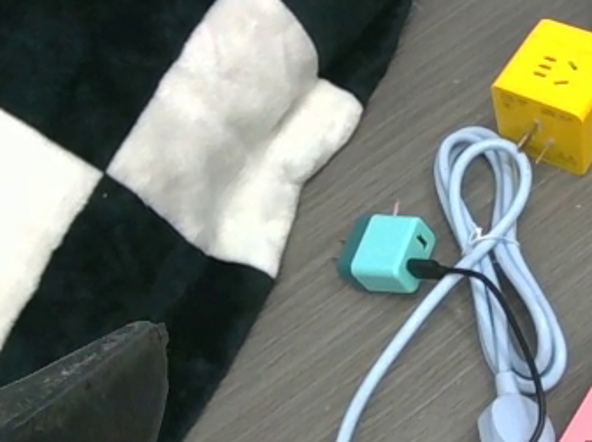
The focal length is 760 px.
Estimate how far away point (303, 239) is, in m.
0.485
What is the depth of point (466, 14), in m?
0.550
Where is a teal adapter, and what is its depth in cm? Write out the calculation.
Pixel: (389, 241)
Edges: (372, 290), (400, 217)
Apparent span = sqrt((400 - 372)**2 + (290 - 217)**2) = 78 px
Physical span ~ 4.5 cm
Depth = focal length * physical span / apparent span = 760 * 4.5 / 78 = 43.8 cm
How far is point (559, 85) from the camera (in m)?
0.425
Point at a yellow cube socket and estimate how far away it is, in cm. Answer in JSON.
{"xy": [559, 92], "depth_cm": 42.3}
